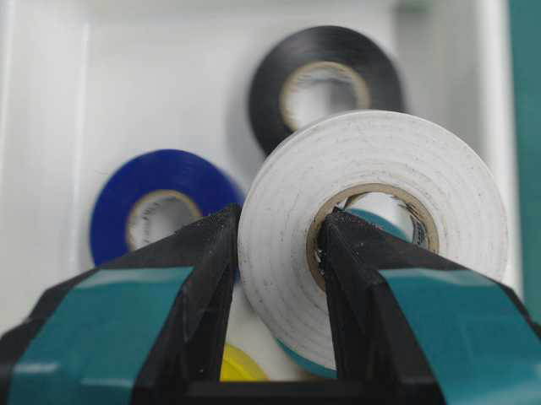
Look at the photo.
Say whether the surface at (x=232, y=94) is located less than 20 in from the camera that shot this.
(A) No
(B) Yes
(B)
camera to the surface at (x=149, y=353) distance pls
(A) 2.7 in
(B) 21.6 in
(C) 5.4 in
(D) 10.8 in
(A)
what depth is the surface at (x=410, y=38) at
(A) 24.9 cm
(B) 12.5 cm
(A)
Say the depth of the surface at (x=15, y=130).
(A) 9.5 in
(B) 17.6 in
(A)
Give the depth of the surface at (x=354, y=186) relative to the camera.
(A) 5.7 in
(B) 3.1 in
(A)
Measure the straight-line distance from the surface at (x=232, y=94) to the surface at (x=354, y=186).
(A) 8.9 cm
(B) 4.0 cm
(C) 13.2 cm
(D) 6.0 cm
(C)
